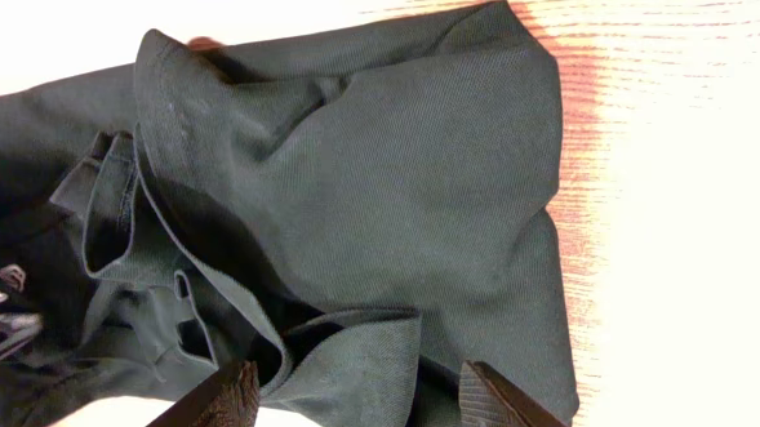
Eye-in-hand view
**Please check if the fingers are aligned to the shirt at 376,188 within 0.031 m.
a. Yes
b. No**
a

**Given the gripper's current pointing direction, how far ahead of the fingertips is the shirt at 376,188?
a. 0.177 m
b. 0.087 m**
b

